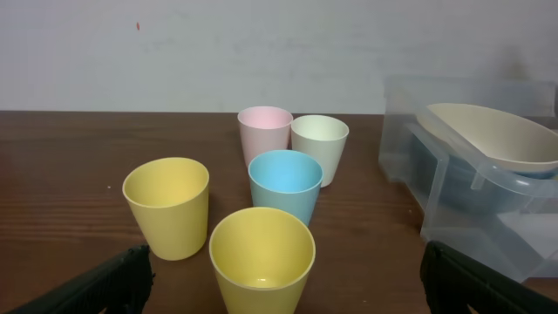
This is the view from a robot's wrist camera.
To back the gripper away from the container @ [489, 206] along the image's horizontal axis, should it move left or right?
a) right
b) left
Answer:
b
Looking at the picture, are the fingertips to the right or to the left of the yellow cup @ [166, 190]?
a) left
b) right
Answer:
b
The container @ [489, 206] is where the blue cup @ [285, 173] has to end up. Which way does it move, left or right?
a) right
b) left
Answer:
a
Suppose the gripper extends 100 mm forward. Do the fingertips end up short of the point level with the blue cup @ [285, 173]?
a) Yes
b) No
Answer:
a
Is the gripper's fingertip position past the yellow cup @ [166, 190] after moving 100 mm forward?
a) Yes
b) No
Answer:
b
